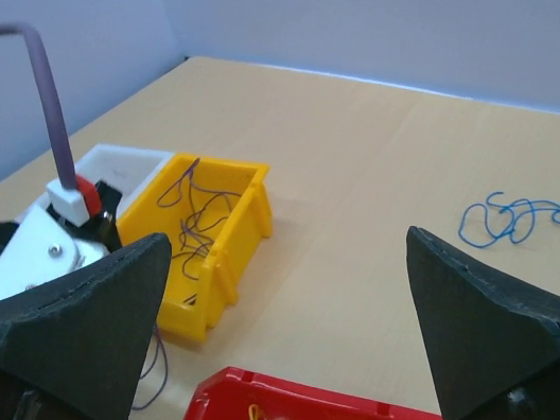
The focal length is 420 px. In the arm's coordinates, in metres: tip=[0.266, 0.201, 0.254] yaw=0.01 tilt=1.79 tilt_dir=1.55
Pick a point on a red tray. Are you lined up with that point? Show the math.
Red tray: pixel (295, 410)
Going straight down, the gripper lands: below the image
Gap right in the image ≈ -0.028 m
Gap up in the image ≈ 0.021 m
Image right, in the arm's axes = (cos(yaw), sin(yaw)) = (cos(0.01), sin(0.01)) = (1.000, 0.010)
Image up, in the arm's axes = (-sin(yaw), cos(yaw)) = (-0.010, 1.000)
Move = gap right × image right + gap up × image up = -0.028 × (1.000, 0.010) + 0.021 × (-0.010, 1.000) = (-0.028, 0.021) m
Target = tip + move = (0.266, 0.201) + (-0.028, 0.021) = (0.238, 0.222) m
Distance to move = √((-0.028)² + 0.021²) = 0.035 m
Lined up (within 0.02 m)? 0.035 ≥ 0.02, so no
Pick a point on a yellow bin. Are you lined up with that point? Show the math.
Yellow bin: pixel (208, 202)
Going straight down, the gripper lands: below the image
Gap right in the image ≈ -0.135 m
Gap up in the image ≈ 0.273 m
Image right, in the arm's axes = (cos(yaw), sin(yaw)) = (cos(0.01), sin(0.01)) = (1.000, 0.010)
Image up, in the arm's axes = (-sin(yaw), cos(yaw)) = (-0.010, 1.000)
Move = gap right × image right + gap up × image up = -0.135 × (1.000, 0.010) + 0.273 × (-0.010, 1.000) = (-0.138, 0.272) m
Target = tip + move = (0.266, 0.201) + (-0.138, 0.272) = (0.128, 0.473) m
Distance to move = √((-0.138)² + 0.272²) = 0.305 m
Lined up (within 0.02 m)? 0.305 ≥ 0.02, so no
